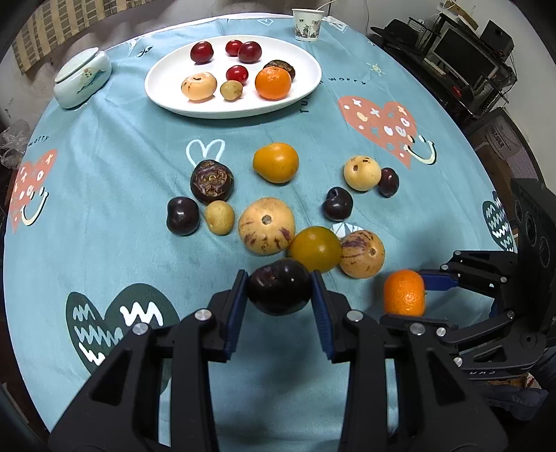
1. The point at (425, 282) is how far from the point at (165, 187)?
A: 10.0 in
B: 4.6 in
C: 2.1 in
A: 10.0 in
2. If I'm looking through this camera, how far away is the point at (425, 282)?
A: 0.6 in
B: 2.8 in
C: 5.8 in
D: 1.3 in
C: 5.8 in
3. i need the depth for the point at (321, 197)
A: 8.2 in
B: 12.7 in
A: 8.2 in
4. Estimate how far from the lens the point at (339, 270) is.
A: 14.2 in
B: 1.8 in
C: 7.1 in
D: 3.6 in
C: 7.1 in
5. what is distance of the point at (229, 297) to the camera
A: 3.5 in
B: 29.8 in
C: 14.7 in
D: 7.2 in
A: 3.5 in
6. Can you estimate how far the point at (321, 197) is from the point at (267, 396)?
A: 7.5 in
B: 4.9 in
A: 7.5 in
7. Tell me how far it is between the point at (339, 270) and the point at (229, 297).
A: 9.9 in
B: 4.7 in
B: 4.7 in
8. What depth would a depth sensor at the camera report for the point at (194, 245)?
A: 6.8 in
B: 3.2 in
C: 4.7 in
A: 6.8 in
